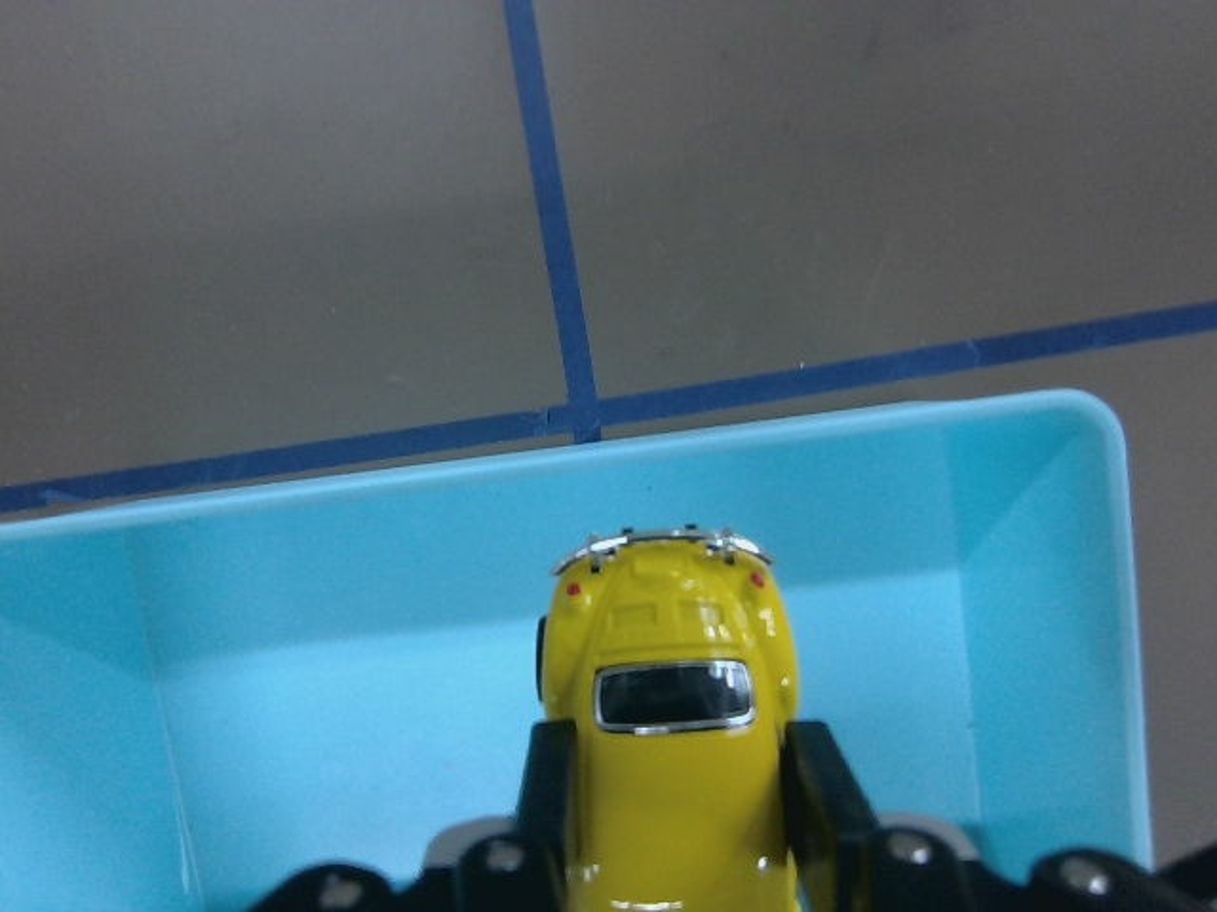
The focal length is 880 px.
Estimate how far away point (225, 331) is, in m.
0.315
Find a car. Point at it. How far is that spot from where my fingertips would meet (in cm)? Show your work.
Where the fingertips would meet: at (679, 780), depth ≈ 16.0 cm
Car: at (670, 656), depth ≈ 15.1 cm
Forward = object depth − fingertip depth = 15.1 − 16.0 = -0.9 cm
Right of the fingertips ≈ -0.2 cm
Down from the fingertips ≈ -2.5 cm
Distance = √(forward² + right² + down²) = √((-0.9)² + (-0.2)² + (-2.5)²) = 2.7 cm
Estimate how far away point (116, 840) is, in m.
0.306
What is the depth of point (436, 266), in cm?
30.8
